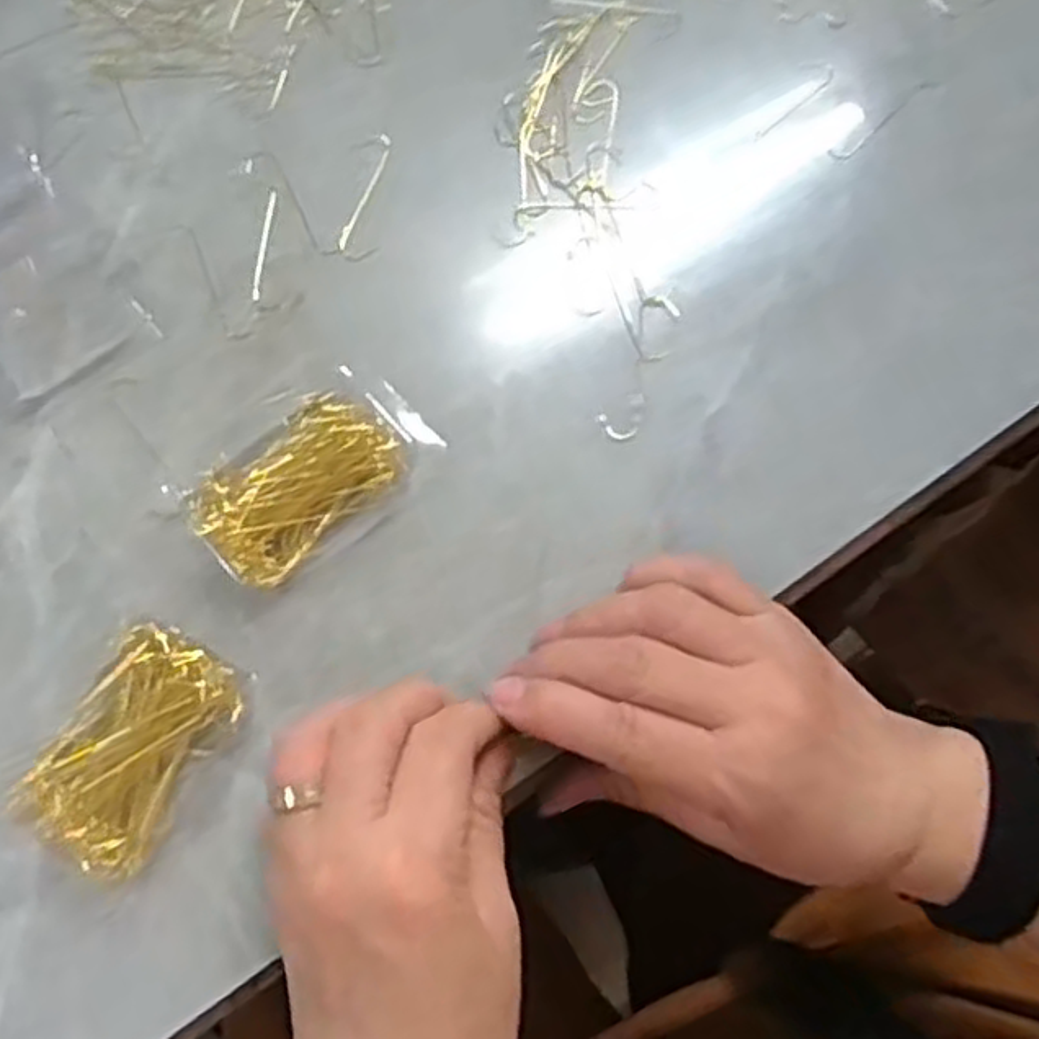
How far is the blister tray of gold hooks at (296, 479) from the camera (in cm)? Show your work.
Edge pixels: (213, 556), (387, 409)
Physical size ≈ 8.2 cm
Apparent size = √((387 − 213)² + (556 − 409)²) = 228 px
Focal length ≈ 1010 px
Depth = focal length × physical size ÷ apparent size = 1010 × 8.2 ÷ 228 = 36.3 cm
